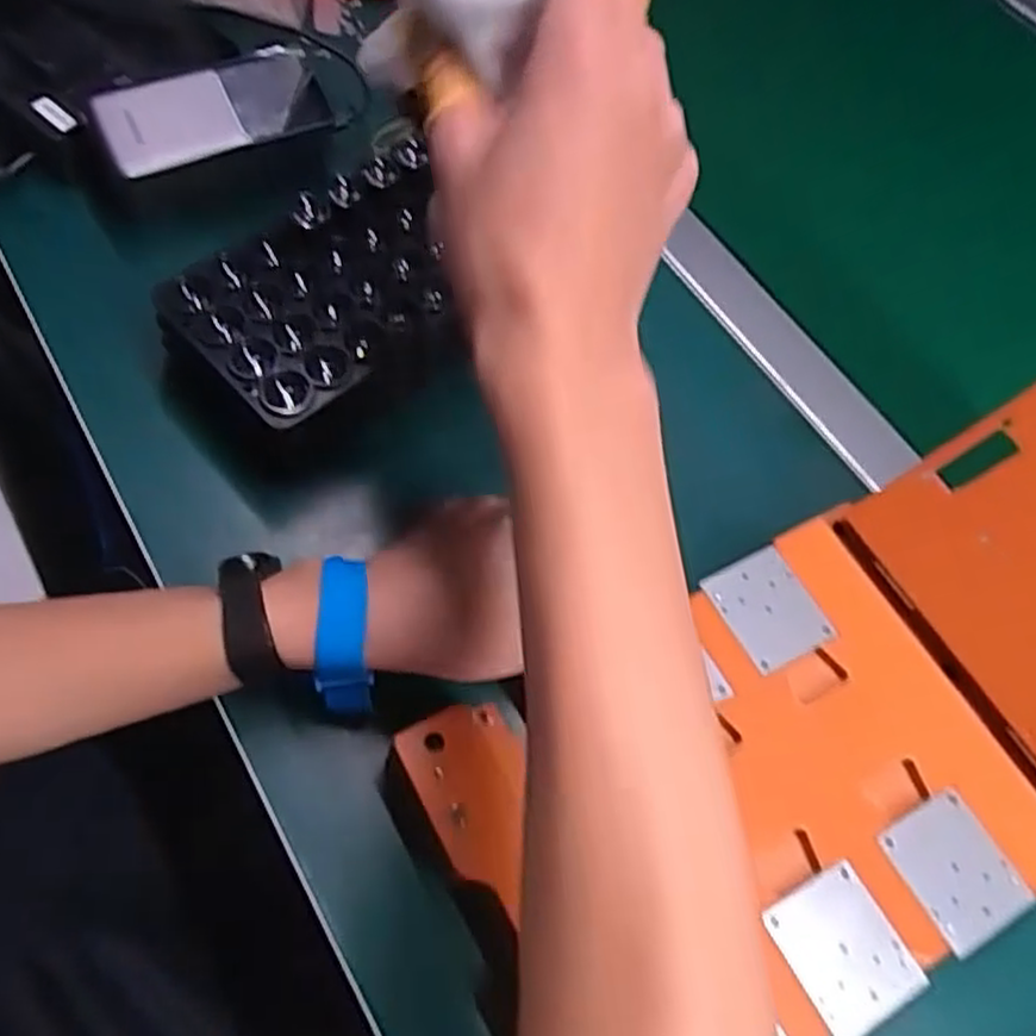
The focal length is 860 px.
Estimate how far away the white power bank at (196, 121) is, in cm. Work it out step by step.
Edges: (101, 142), (315, 81)
Actual size ≈ 12.5 cm
Size in the image = √((315 − 101)² + (142 − 81)²) = 223 px
Depth = focal length × actual size / size in the image = 860 × 12.5 / 223 = 48.2 cm
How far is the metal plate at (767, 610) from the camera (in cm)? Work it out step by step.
Edges: (736, 562), (802, 656)
Actual size ≈ 5.2 cm
Size in the image = √((802 − 736)² + (656 − 562)²) = 115 px
Depth = focal length × actual size / size in the image = 860 × 5.2 / 115 = 38.9 cm
